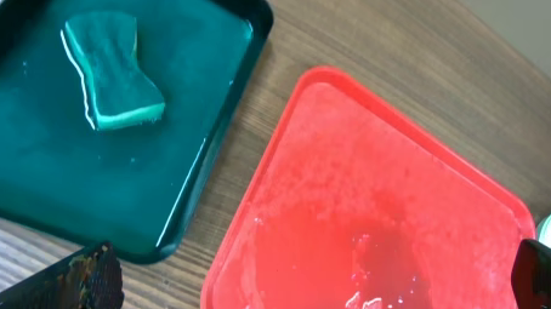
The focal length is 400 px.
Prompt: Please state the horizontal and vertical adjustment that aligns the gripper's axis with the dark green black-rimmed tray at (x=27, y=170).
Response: Left: 21.4 cm, down: 8.6 cm.

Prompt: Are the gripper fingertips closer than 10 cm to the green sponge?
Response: No.

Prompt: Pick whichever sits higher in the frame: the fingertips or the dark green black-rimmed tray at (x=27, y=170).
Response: The dark green black-rimmed tray at (x=27, y=170).

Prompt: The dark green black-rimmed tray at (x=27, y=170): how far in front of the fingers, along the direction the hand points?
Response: 17.2 cm.

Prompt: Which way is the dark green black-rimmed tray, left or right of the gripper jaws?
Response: Left.

